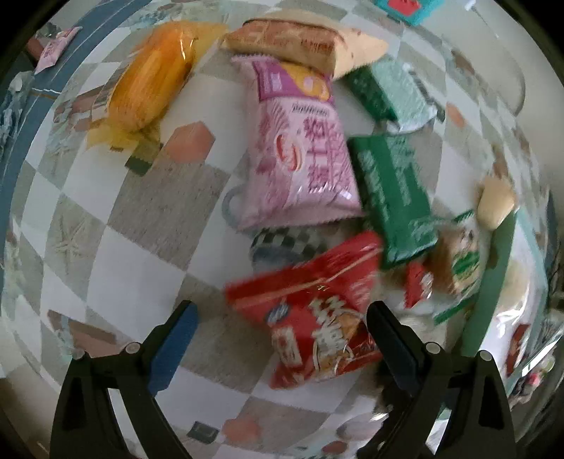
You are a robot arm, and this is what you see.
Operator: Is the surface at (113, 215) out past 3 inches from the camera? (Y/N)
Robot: Y
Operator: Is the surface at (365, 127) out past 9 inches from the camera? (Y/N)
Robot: N
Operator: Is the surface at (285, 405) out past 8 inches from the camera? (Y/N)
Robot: N
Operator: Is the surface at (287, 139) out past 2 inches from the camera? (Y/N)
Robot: Y
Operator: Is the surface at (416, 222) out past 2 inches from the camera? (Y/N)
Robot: Y
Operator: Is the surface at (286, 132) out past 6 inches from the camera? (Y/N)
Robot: N
